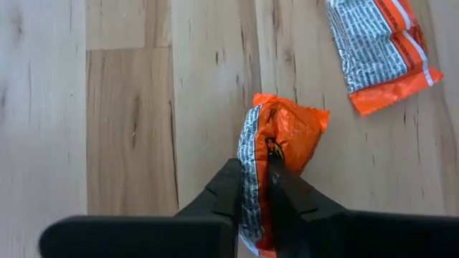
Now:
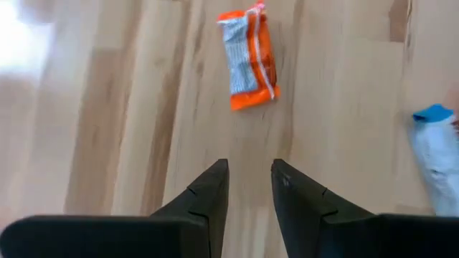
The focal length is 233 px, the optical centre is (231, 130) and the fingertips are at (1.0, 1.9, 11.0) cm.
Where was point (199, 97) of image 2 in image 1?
[297, 96]
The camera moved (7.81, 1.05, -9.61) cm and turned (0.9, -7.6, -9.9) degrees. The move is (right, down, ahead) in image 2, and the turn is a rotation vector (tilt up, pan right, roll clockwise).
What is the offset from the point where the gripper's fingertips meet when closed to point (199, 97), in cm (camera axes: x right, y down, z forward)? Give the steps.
Match in image 1: (297, 96)
Lens distortion: small
With the camera's turn undone = (297, 96) rotated by (-0.9, 7.6, 9.9) degrees = (336, 113)
Disparity in x = 336 - 199 = 137 px
Pixels from centre = 336 - 231 = 105 px
Depth = (focal length * move right - pixels from centre * move ahead) / disparity = (233 * 7.81 - 105 * (-9.61)) / 137 = (1819.73 - (-1009.05)) / 137 = 2828.78 / 137 = 20.6 cm
Right of the camera = (x - centre x) * depth / focal length = (199 - 231) * 20.6 / 233 = -2.8 cm
Down from the camera = (y - centre y) * depth / focal length = (97 - 130) * 20.6 / 233 = -2.9 cm
From the fingertips = (right, down, depth) - fingertips = (-2.8, -2.9, 20.6) - (1.0, 1.9, 11.0) = (-3.8, -4.8, 9.6) cm
Between the fingers? no
